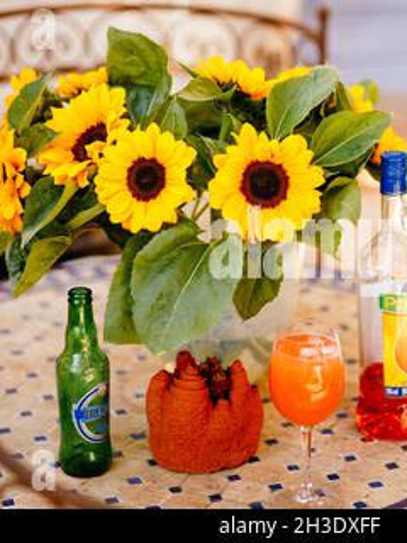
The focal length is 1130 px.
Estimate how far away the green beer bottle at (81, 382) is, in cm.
120.8
